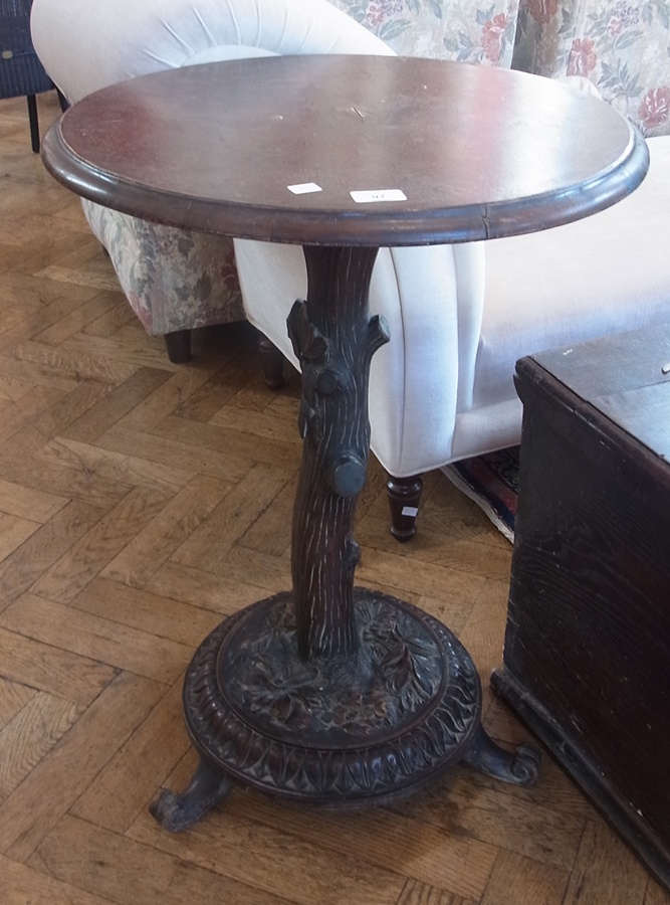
Query: Give the depth of the carved bark effect pedestal at column 332, row 637 relative to the camera. Roughly is fine.
Result: 1.7 m
Query: How long is the carved bark effect pedestal at column 332, row 637? Roughly is fine.
Result: 0.6 m
Query: The round wooden table top at column 349, row 151 — real length? Roughly is fine.
Result: 0.6 m
